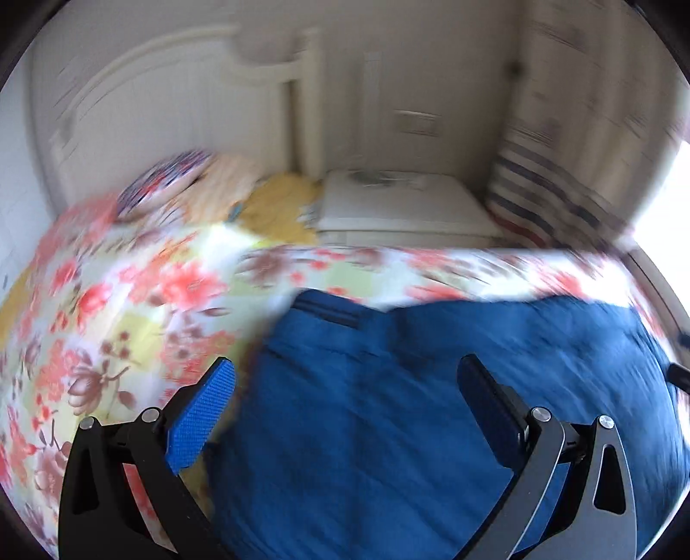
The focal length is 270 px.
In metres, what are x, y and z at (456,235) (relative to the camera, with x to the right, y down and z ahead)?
(0.300, -0.135, 0.677)

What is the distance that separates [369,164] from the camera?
3.016 ft

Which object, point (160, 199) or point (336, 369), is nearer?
point (336, 369)

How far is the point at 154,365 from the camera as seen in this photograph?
19.7 cm

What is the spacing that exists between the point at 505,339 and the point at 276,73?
0.947 meters

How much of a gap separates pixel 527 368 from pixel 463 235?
581mm

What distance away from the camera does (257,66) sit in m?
0.627

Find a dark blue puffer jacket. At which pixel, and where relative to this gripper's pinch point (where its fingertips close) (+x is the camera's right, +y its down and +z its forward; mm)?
[431,388], offset (53, 30, 22)

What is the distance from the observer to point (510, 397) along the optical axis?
7.3 centimetres

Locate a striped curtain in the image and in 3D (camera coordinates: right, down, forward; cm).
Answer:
(539, 194), at (57.9, -27.1, 61.2)

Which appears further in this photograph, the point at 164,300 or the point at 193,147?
the point at 193,147

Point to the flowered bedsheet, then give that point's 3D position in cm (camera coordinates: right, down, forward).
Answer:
(130, 302), at (-23.4, 1.9, 21.7)

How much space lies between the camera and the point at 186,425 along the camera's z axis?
6.5 centimetres

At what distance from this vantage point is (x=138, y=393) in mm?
171

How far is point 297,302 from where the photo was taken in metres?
0.210

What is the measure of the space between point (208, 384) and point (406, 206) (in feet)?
2.400

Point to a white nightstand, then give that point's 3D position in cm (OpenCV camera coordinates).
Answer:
(397, 207), at (14.3, -22.0, 72.6)

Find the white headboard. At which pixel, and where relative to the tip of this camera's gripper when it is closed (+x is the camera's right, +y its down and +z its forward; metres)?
[173, 108], offset (-0.660, -0.706, 0.550)

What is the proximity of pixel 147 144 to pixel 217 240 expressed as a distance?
3.116 ft

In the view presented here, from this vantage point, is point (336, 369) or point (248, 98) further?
point (248, 98)

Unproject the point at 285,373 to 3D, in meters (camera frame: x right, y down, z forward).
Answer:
(-0.041, 0.059, 0.168)

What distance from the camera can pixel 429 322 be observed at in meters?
0.189
